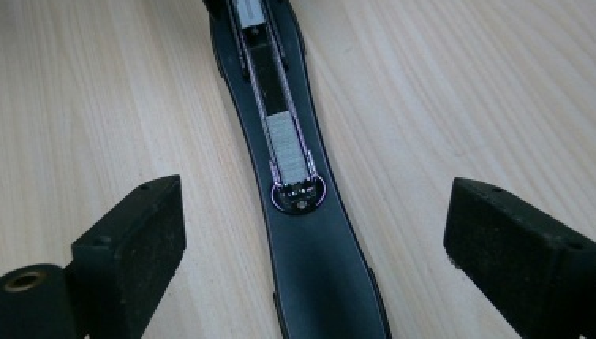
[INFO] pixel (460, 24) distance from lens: 21.4 centimetres
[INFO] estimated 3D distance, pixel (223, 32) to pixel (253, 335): 16.6 centimetres
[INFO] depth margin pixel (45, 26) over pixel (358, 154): 3.2 centimetres
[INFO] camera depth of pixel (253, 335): 17.2 centimetres
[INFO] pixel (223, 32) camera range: 19.8 centimetres
